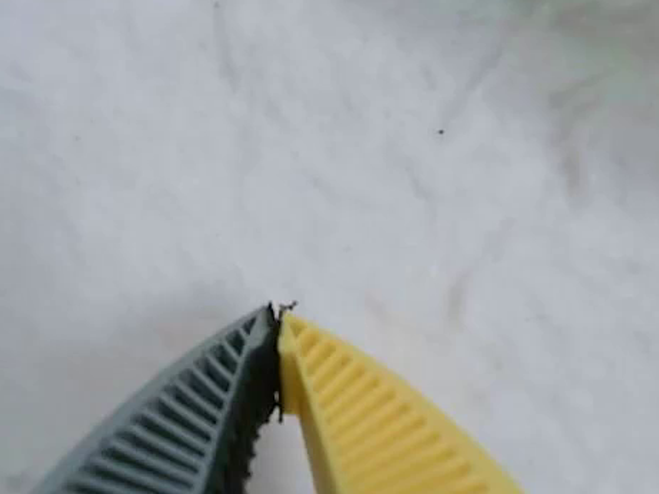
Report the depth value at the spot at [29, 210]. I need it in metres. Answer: 0.159 m.
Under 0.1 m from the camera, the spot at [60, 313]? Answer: Nope.
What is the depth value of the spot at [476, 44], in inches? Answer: 5.9 in.
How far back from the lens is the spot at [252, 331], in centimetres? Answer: 12.4 cm.
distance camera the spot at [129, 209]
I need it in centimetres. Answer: 15.9 cm.
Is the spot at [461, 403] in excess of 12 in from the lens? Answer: Nope.
